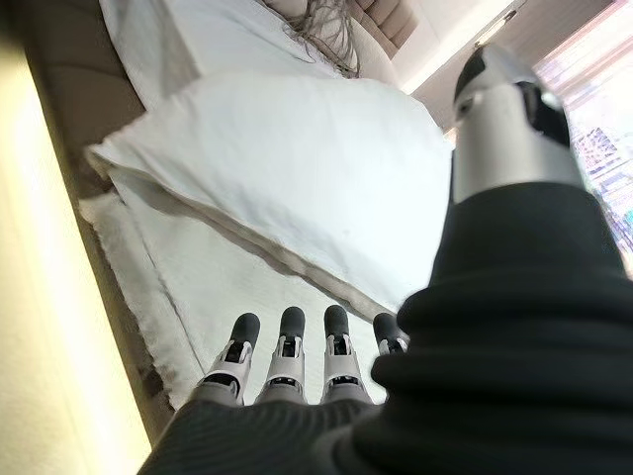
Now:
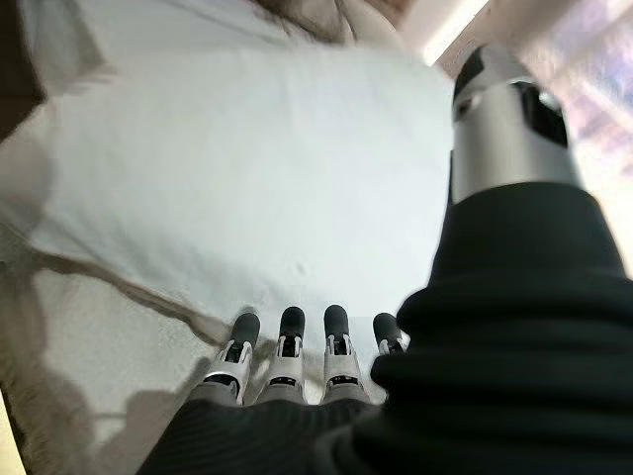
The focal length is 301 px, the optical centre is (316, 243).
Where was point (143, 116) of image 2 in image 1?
[244, 116]
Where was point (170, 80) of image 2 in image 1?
[258, 92]
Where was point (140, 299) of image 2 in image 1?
[232, 240]
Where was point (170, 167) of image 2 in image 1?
[264, 155]
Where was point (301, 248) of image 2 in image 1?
[345, 219]
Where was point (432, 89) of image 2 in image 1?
[422, 122]
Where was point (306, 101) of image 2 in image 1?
[342, 121]
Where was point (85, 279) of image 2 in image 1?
[194, 220]
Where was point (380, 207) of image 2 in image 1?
[388, 202]
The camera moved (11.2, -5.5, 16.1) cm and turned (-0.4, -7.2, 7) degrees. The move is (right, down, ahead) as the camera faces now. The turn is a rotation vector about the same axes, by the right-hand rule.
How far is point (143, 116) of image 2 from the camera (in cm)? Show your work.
In image 1: (244, 116)
Lens distortion: small
With the camera's turn undone = (244, 116) rotated by (0.4, 7.2, -7) degrees = (268, 124)
Disparity in x = 268 - 143 = 125 px
Pixels from centre = 268 - 316 = -48 px
Depth = (focal length * move right - pixels from centre * move ahead) / disparity = (301 * 11.2 - (-48) * 16.1) / 125 = (3371.2 - (-772.8)) / 125 = 4144 / 125 = 33.2 cm
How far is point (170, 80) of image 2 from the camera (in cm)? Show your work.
In image 1: (258, 92)
Lens distortion: small
With the camera's turn undone = (258, 92) rotated by (0.4, 7.2, -7) degrees = (279, 98)
Disparity in x = 279 - 170 = 109 px
Pixels from centre = 279 - 316 = -37 px
Depth = (focal length * move right - pixels from centre * move ahead) / disparity = (301 * 11.2 - (-37) * 16.1) / 109 = (3371.2 - (-595.7)) / 109 = 3966.9 / 109 = 36.4 cm
